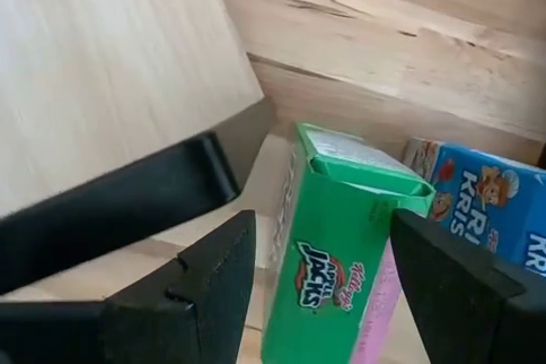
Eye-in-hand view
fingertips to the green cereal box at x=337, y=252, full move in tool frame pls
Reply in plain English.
0.3 centimetres to the right, 1.1 centimetres down and 0.1 centimetres forward in the hand's frame.
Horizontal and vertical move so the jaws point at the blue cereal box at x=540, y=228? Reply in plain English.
6.7 centimetres to the right and 0.4 centimetres down should do it.
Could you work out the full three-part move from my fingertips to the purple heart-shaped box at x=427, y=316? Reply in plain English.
This photo doesn't show any purple heart-shaped box.
